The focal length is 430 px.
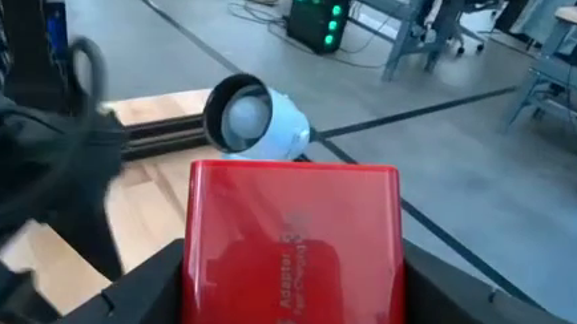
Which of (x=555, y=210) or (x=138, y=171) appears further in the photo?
(x=555, y=210)

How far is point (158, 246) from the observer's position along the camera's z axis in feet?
1.768

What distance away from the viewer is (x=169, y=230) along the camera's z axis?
567 millimetres

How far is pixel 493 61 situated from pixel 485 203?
2.582m

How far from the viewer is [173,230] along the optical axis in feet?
1.867

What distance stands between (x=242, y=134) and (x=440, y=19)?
3.467 meters

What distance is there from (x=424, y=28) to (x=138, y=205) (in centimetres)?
348.6

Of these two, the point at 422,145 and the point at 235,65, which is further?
the point at 235,65

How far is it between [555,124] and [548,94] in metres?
0.273

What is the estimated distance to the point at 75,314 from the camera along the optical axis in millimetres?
63

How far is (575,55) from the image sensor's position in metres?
2.913

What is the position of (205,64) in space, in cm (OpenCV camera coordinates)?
(-60.4, -70.0, 310.1)

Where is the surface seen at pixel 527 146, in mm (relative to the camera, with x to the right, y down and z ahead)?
(1579, -97, 3042)

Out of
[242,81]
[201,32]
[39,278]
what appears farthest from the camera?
[201,32]

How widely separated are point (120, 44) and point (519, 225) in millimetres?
2771

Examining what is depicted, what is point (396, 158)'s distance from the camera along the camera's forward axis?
101.03 inches

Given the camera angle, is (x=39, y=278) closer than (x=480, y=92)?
Yes

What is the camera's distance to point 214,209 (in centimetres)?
8.6

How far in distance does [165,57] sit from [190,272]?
3181 mm

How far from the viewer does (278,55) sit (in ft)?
11.541

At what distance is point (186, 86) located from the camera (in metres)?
2.752

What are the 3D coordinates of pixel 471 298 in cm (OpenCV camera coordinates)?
(3.0, 2.3, 7.4)

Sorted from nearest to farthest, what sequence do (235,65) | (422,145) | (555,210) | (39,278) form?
1. (39,278)
2. (555,210)
3. (422,145)
4. (235,65)
